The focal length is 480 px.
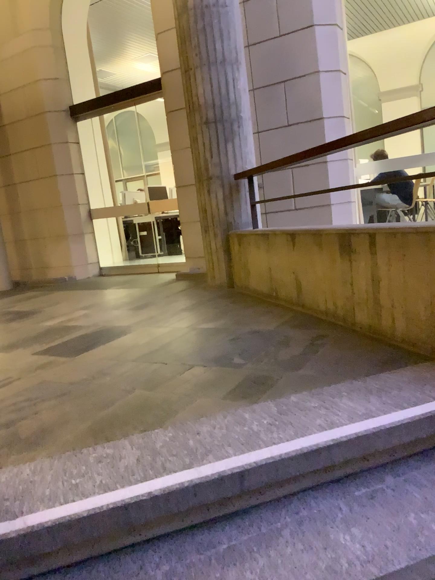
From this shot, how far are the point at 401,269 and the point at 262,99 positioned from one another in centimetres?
306

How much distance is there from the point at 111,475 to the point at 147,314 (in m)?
2.11

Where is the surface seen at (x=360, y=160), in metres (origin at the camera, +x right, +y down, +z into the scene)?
(1.47, -1.26, 4.94)

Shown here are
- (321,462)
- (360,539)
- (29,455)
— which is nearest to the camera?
(360,539)

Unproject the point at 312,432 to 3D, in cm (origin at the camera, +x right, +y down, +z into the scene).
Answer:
(28, 43, 140)

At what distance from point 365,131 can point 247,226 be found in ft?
6.09

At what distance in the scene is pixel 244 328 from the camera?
2.71 meters

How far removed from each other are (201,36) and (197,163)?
0.97 meters

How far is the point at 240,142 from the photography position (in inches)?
153

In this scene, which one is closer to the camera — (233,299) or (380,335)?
(380,335)

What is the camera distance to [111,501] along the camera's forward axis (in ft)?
3.91

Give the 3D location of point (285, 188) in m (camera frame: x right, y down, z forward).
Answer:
(0.64, -0.88, 4.45)

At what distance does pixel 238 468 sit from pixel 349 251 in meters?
1.41

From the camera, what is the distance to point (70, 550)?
120 centimetres

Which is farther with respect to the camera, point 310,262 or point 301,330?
point 310,262

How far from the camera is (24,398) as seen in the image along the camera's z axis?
1992mm

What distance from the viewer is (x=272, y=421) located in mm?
1514

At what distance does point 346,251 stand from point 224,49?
7.39 ft

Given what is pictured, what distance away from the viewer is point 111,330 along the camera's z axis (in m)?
3.04

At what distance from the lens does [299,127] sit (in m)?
4.46

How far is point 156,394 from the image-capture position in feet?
6.11

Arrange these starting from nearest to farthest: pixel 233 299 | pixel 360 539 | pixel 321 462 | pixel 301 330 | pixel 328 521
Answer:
pixel 360 539 < pixel 328 521 < pixel 321 462 < pixel 301 330 < pixel 233 299

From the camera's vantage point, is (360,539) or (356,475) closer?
(360,539)
